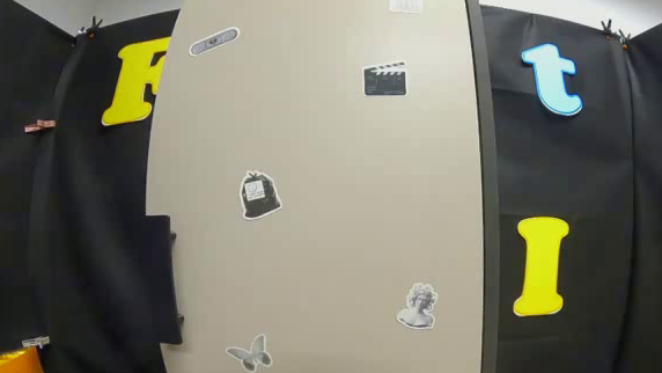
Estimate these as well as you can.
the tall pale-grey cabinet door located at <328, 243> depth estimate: 15 in
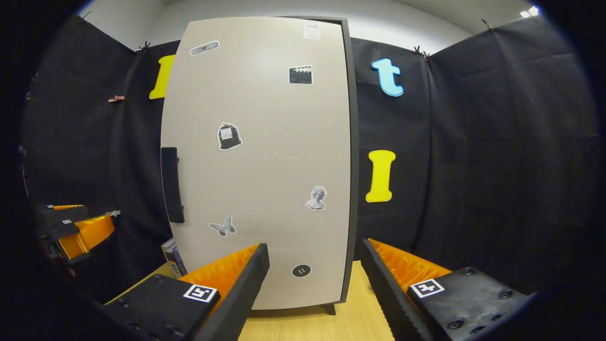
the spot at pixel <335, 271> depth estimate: 16 in
